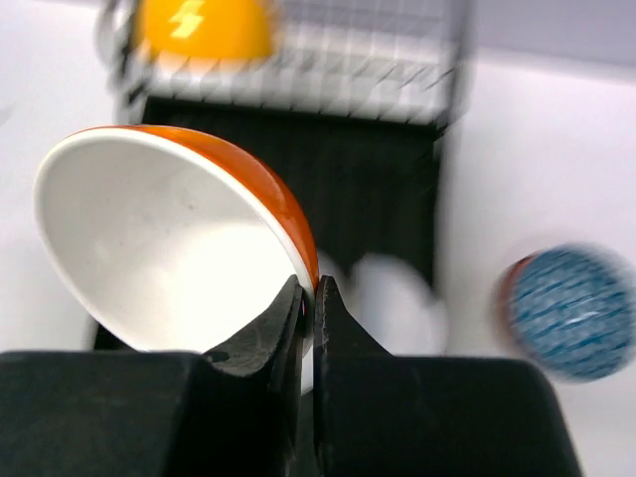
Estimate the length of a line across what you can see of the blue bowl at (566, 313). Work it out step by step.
True span ≈ 11.9 cm
Edge pixels: (565, 244), (565, 381)
Span in the image = 381 − 244 = 137 px
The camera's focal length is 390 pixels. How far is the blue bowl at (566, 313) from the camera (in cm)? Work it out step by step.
Distance = focal length × true span / span in the image = 390 × 11.9 / 137 = 33.9 cm
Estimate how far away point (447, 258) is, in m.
0.437
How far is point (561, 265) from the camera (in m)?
0.346
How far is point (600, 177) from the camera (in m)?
0.460
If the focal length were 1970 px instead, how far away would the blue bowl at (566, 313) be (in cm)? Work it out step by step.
Distance = focal length × true span / span in the image = 1970 × 11.9 / 137 = 171.1 cm
